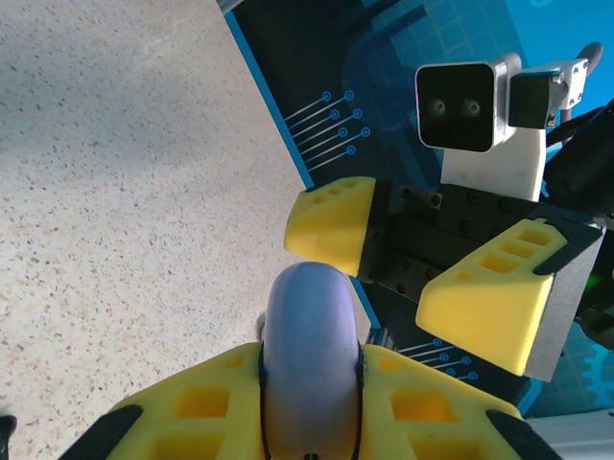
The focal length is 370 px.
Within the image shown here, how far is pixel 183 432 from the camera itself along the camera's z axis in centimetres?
6.1

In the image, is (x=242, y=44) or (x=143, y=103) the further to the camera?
(x=242, y=44)

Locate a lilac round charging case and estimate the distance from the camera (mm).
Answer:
[309,350], 72 mm

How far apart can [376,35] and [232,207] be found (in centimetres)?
41.8

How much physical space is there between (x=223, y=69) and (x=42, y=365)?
48.1 centimetres

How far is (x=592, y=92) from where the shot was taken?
0.53 metres

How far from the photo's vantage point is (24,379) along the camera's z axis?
0.22 m

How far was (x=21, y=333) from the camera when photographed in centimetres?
22.4

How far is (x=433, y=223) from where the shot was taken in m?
0.21

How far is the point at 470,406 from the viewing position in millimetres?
66

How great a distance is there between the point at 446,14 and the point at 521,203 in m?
0.57

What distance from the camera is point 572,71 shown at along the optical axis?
0.16m

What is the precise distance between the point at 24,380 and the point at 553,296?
272mm

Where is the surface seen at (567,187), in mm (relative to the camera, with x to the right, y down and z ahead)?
(151, -25, 215)

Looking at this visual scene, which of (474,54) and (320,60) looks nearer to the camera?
(474,54)

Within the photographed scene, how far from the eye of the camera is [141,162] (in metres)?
0.36

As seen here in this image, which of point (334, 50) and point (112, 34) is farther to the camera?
point (334, 50)

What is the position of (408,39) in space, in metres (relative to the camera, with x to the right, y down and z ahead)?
(0.173, -0.324, 0.633)
